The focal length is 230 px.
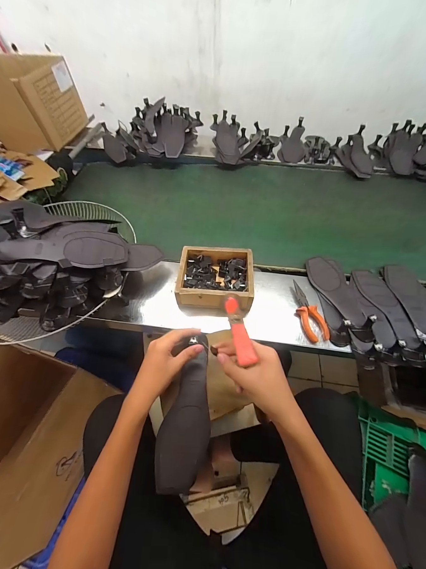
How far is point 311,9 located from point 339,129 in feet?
2.188

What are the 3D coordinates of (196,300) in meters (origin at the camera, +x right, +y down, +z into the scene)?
(-0.041, 0.039, 0.558)

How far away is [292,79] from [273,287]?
1.622m

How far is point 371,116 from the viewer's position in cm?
158.6

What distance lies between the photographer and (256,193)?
834mm

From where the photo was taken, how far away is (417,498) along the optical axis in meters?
0.512

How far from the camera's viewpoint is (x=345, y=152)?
94.5 cm

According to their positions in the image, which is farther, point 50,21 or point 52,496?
point 50,21

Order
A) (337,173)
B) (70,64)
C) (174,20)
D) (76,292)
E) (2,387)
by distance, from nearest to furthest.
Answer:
(76,292) < (2,387) < (337,173) < (174,20) < (70,64)

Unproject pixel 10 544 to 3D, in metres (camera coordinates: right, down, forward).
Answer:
(-0.474, 0.608, 0.530)

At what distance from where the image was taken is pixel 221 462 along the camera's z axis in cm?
103.1

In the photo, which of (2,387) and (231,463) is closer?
(2,387)

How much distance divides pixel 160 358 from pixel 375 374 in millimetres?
1151

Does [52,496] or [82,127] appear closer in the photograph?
[52,496]

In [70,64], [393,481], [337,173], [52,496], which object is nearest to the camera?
[393,481]

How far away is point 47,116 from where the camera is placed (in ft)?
2.817

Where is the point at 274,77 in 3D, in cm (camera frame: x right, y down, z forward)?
(39.1, -131.4, 143.7)

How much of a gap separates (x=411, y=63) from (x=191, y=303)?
2045 millimetres

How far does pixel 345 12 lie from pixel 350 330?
1.812 m

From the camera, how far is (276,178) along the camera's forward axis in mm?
888

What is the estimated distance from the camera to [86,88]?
1.597m

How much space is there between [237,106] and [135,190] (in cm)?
114.4

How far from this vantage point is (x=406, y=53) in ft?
4.433
